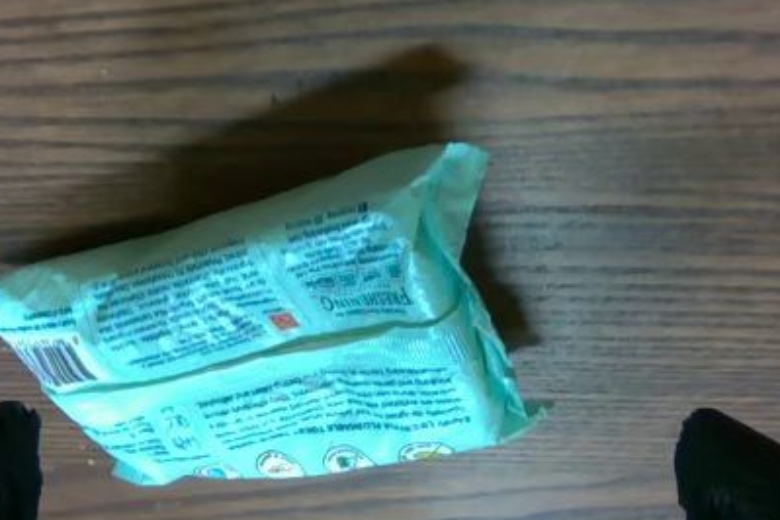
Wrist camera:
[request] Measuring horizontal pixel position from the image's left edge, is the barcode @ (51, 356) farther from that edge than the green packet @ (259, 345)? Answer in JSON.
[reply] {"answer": "no"}
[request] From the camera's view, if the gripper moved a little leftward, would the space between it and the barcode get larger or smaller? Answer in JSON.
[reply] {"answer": "smaller"}
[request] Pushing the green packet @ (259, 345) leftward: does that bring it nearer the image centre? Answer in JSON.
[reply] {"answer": "no"}
